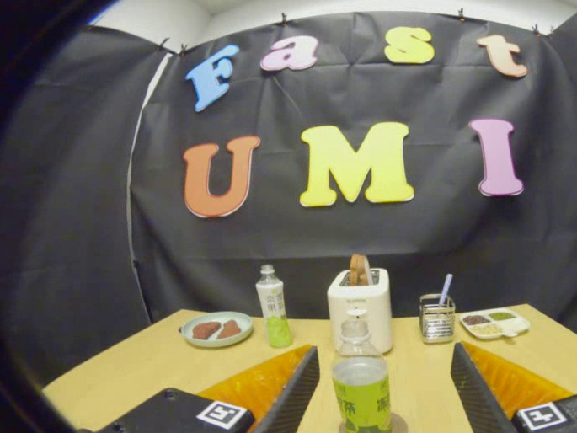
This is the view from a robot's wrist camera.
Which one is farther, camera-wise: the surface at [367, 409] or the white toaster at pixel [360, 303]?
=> The white toaster at pixel [360, 303]
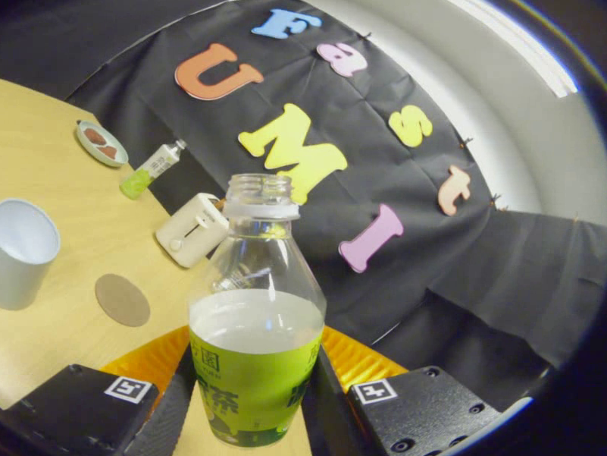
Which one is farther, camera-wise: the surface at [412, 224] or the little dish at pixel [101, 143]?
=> The surface at [412, 224]
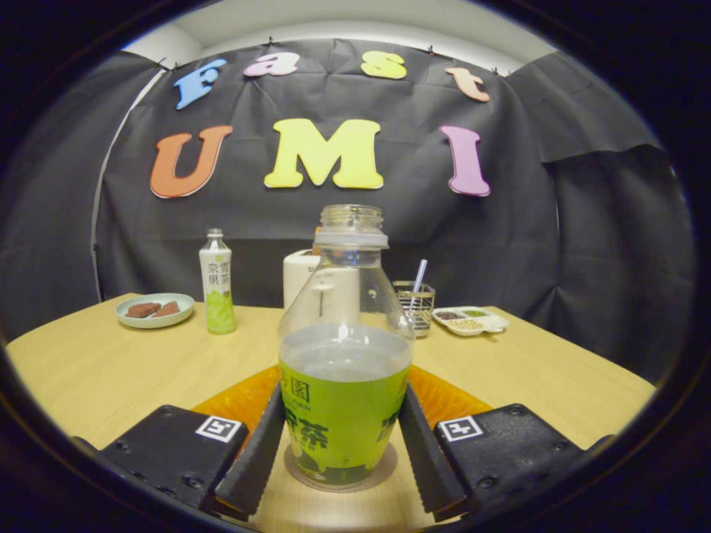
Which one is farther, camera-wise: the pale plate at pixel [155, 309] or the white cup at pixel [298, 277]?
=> The pale plate
